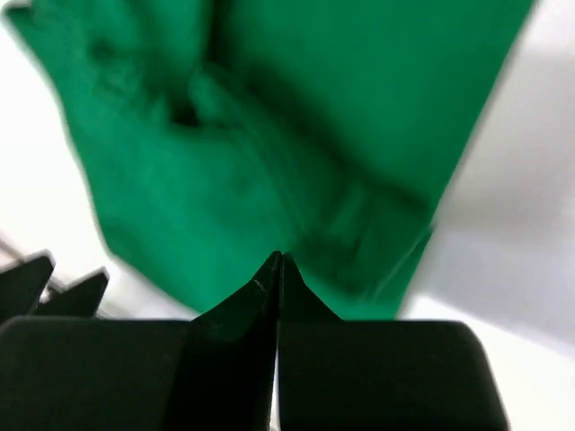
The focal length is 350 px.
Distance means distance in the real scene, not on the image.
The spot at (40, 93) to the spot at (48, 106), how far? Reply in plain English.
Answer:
They're about 8 mm apart.
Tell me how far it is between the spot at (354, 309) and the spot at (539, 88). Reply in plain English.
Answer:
Close to 109 mm.
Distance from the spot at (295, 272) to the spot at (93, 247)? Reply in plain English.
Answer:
~301 mm
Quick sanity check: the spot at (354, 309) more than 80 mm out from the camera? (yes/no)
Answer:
Yes
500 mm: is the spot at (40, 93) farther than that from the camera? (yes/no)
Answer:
No
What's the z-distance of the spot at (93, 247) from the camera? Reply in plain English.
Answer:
It's about 345 mm away.
